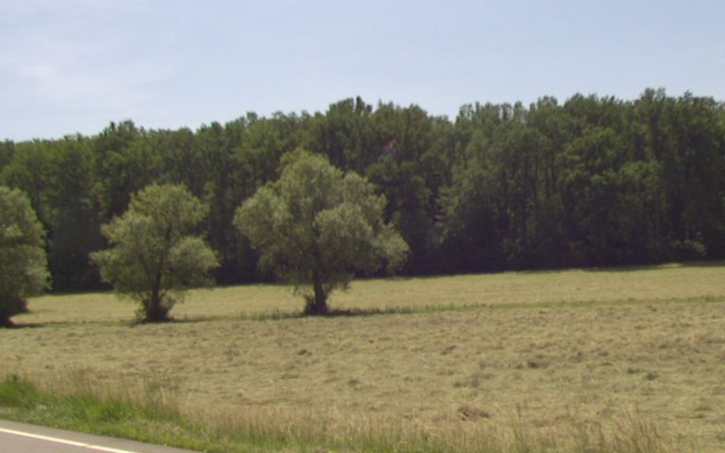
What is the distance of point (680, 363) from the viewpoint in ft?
102

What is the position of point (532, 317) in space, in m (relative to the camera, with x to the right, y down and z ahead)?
(12.22, 6.37, 64.74)

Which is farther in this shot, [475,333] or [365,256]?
[365,256]

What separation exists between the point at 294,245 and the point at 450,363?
4604cm

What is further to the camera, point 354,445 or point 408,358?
point 408,358

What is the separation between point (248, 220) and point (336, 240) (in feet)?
29.9

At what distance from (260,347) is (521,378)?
24670mm

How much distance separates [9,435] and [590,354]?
2890 centimetres

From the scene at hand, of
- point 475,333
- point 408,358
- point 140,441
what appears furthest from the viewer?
point 475,333

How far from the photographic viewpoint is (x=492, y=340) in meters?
46.5

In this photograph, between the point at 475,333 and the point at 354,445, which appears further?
the point at 475,333

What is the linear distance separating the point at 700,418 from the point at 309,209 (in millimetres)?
60672

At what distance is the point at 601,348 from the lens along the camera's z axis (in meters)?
37.0

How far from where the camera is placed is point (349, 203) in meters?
79.7

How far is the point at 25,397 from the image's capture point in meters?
14.6

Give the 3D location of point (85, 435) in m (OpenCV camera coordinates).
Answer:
(-3.52, 2.60, 11.61)

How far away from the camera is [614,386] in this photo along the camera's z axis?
79.8ft

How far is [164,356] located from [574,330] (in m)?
22.6

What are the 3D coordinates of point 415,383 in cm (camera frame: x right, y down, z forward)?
(177, 503, 2966)

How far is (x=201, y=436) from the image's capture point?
11.2 m

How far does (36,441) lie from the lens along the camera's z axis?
1097 centimetres

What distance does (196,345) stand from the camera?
184ft

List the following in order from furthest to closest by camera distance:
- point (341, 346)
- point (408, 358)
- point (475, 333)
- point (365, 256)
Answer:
point (365, 256) → point (475, 333) → point (341, 346) → point (408, 358)
